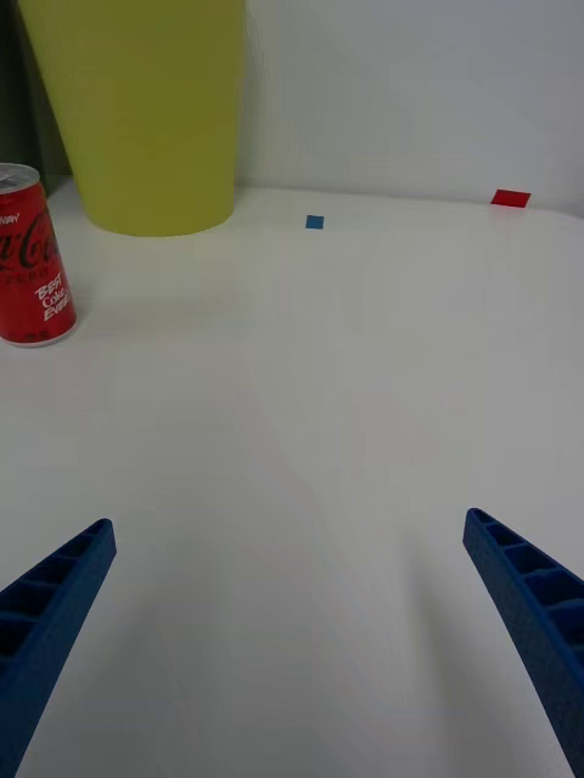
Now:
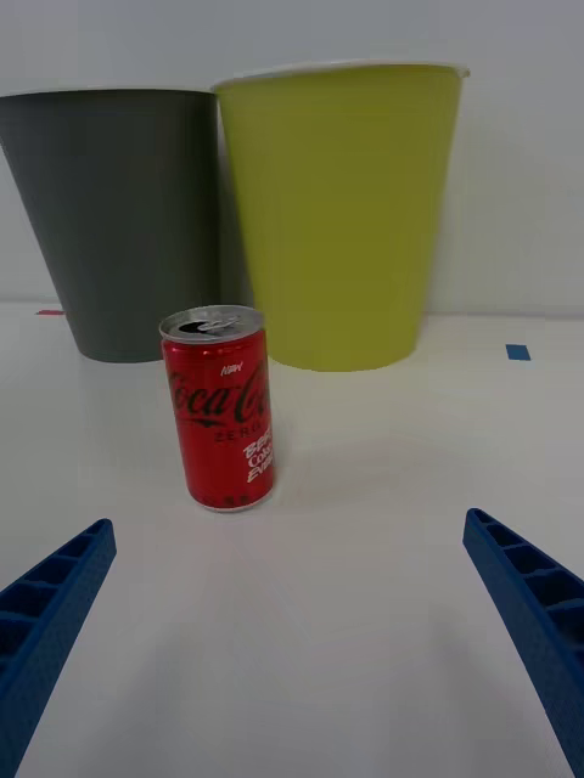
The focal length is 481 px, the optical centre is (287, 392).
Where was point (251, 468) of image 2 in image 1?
[46, 308]
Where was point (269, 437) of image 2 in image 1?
[60, 282]
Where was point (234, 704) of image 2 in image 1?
[23, 462]
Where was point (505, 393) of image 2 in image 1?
[291, 255]
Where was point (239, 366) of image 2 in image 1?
[15, 217]
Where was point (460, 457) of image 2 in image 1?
[236, 303]
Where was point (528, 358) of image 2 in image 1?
[322, 226]
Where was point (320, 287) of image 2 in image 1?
[125, 153]
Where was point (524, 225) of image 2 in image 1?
[330, 103]
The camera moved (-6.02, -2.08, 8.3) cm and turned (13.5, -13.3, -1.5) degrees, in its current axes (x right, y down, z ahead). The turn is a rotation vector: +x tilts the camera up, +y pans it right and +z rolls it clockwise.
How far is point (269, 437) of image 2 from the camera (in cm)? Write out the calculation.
Same point in image 1: (60, 282)
Lens distortion: small
With the camera's turn undone = (60, 282) rotated by (-13.5, 13.3, 1.5) degrees = (190, 398)
Disparity in x = 190 - 269 = -79 px
Pixels from centre = 190 - 287 = -97 px
Depth = (focal length * move right - pixels from centre * move ahead) / disparity = (481 * (-6.02) - (-97) * 8.3) / (-79) = (-2895.62 - (-805.1)) / (-79) = -2090.52 / (-79) = 26.5 cm
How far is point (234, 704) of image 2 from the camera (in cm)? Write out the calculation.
Same point in image 1: (23, 462)
Lens distortion: small
With the camera's turn undone = (23, 462) rotated by (-13.5, 13.3, 1.5) degrees = (140, 566)
Disparity in y = 566 - 704 = -138 px
Pixels from centre = 566 - 392 = 174 px
Depth = (focal length * move down - pixels from centre * move ahead) / disparity = (481 * (-2.08) - 174 * 8.3) / (-138) = (-1000.48 - 1444.2) / (-138) = -2444.68 / (-138) = 17.7 cm
